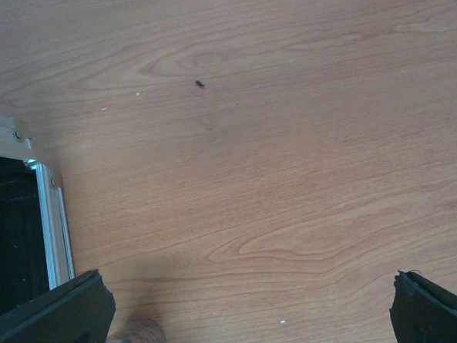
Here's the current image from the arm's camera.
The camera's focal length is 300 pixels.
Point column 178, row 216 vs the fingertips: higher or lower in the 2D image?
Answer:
higher
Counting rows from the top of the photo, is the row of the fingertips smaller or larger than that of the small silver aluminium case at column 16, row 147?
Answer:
larger
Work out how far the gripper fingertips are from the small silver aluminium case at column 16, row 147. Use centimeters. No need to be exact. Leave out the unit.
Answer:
22
